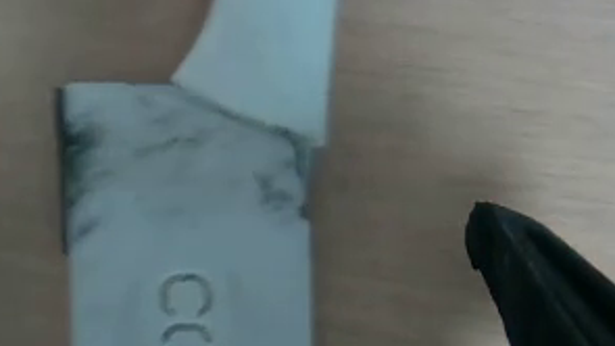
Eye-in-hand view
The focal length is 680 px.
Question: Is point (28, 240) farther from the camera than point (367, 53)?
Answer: No.

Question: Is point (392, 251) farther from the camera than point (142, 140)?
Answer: Yes.

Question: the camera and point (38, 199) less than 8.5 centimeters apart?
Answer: No.

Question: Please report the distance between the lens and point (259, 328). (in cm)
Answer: Approximately 12.5 centimeters.

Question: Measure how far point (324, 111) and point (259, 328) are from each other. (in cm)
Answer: Approximately 4.4 centimeters.

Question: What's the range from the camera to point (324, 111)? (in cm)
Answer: Approximately 13.6 centimeters.

